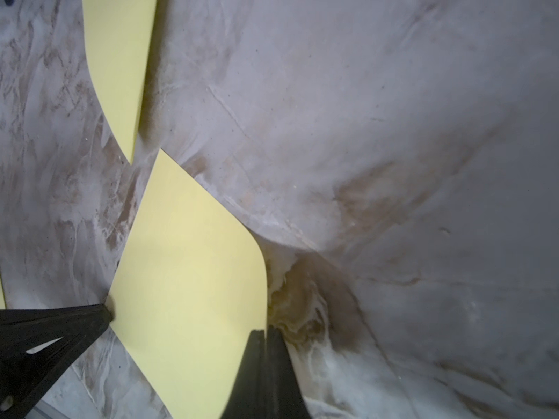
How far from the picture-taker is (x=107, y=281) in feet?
0.579

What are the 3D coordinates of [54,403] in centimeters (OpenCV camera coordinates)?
(-24.9, 20.0, 24.6)

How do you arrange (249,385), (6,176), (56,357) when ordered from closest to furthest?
(249,385) < (56,357) < (6,176)

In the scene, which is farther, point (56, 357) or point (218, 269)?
point (56, 357)

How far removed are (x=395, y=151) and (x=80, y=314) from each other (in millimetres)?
218

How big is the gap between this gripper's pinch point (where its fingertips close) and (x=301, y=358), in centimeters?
3.1

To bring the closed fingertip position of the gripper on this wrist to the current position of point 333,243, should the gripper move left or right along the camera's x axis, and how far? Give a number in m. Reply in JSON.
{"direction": "right", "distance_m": 0.027}

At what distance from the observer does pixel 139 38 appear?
122 millimetres

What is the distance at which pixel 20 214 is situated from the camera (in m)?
0.228

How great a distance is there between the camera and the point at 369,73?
90 millimetres

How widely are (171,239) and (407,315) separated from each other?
12.8 cm

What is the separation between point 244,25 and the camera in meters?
0.107

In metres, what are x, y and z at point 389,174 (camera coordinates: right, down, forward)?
(0.041, -0.012, 0.091)

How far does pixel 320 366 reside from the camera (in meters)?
0.112

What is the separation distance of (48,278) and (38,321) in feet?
0.321

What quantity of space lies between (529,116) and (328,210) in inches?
2.60

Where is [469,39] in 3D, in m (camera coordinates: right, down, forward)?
(0.060, -0.050, 0.078)

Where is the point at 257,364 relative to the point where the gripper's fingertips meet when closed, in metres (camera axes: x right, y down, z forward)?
(-0.002, -0.005, -0.022)

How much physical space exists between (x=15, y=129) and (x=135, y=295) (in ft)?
0.671

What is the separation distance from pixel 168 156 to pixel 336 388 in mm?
142

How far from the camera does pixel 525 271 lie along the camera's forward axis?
79 mm

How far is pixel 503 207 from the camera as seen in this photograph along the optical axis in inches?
3.13

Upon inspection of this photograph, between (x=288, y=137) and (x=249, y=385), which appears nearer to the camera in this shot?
(x=249, y=385)

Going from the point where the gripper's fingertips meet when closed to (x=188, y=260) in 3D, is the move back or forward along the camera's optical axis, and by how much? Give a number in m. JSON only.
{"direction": "forward", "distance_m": 0.042}

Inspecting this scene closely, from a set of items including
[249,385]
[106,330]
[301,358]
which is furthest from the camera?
[106,330]

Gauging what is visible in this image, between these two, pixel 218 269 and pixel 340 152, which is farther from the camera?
pixel 218 269

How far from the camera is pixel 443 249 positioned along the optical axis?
87 mm
